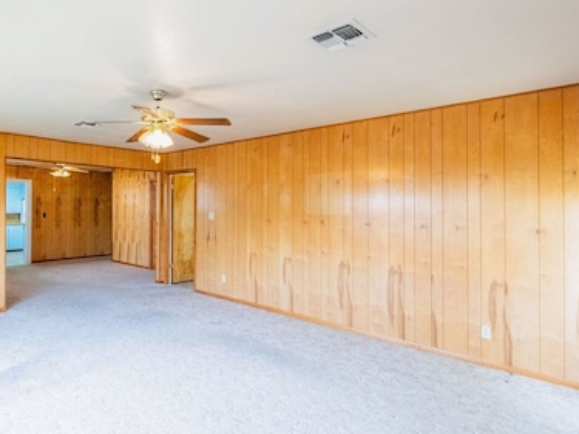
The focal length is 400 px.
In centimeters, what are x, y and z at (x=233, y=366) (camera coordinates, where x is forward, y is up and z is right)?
(354, -131, -52)

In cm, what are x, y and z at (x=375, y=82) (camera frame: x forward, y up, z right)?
(333, 106, 63)

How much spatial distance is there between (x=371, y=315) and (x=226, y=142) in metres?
3.12

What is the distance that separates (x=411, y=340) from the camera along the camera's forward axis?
4443 millimetres

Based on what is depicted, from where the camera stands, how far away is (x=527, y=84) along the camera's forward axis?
3.59m

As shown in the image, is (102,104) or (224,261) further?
(224,261)

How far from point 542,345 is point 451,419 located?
4.39 ft

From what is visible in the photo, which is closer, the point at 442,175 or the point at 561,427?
the point at 561,427

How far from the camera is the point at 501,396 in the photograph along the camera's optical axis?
3.43 meters

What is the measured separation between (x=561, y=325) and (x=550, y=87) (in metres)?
1.92

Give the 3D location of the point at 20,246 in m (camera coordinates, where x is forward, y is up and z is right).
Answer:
(8.60, -0.70, -6.40)

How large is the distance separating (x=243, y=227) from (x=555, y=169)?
3557mm

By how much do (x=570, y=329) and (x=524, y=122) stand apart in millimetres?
1717

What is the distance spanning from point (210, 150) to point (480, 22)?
448 cm

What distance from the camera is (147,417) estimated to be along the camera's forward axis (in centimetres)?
257

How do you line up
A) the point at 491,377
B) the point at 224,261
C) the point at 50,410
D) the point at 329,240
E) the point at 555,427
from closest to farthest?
the point at 50,410 → the point at 555,427 → the point at 491,377 → the point at 329,240 → the point at 224,261

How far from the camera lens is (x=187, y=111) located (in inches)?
155

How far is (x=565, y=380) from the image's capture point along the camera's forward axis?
3.74m

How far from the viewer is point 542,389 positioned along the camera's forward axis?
11.9 ft

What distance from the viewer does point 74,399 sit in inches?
106

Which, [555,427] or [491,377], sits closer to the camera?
[555,427]

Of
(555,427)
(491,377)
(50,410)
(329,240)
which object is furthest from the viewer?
(329,240)

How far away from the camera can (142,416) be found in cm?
258
